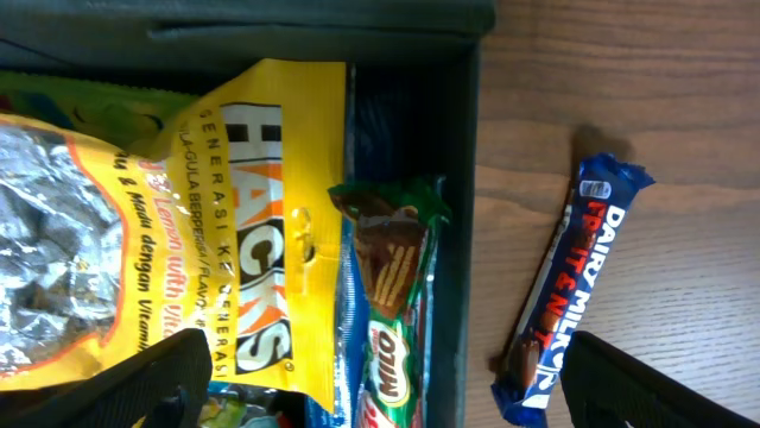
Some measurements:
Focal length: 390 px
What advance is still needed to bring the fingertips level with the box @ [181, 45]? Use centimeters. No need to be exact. 4 cm
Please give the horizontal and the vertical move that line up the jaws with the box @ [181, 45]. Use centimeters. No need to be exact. 5 cm to the left / 7 cm up
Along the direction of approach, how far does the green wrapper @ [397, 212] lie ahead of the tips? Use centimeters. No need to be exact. 3 cm
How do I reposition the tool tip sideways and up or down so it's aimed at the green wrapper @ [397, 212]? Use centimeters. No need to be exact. 1 cm to the right / 2 cm up
